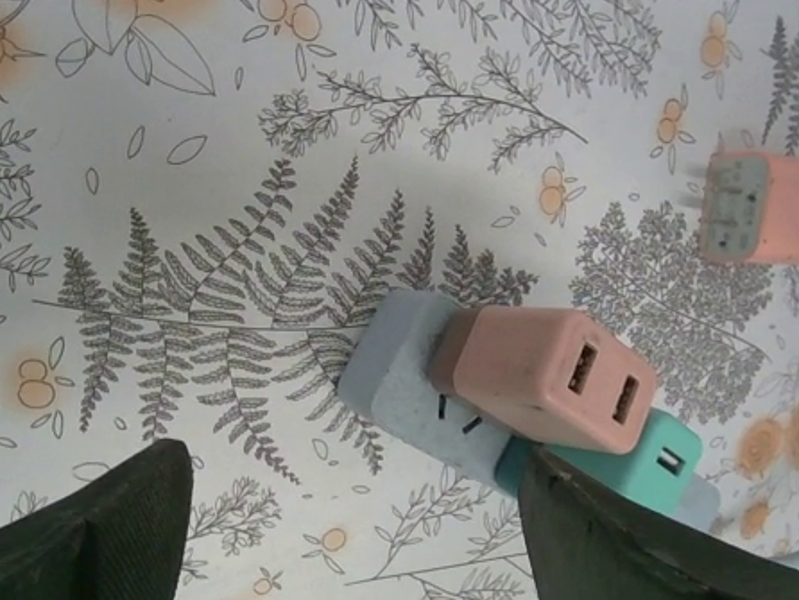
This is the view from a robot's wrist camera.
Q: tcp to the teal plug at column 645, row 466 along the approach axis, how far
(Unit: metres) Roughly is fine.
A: 0.02 metres
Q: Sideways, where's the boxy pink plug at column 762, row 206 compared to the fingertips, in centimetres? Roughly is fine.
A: right 15 centimetres
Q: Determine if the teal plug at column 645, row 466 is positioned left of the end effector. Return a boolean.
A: false
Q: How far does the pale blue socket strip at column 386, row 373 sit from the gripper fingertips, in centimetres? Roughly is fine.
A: 5 centimetres
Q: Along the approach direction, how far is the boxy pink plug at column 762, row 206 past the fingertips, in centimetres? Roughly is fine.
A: 14 centimetres
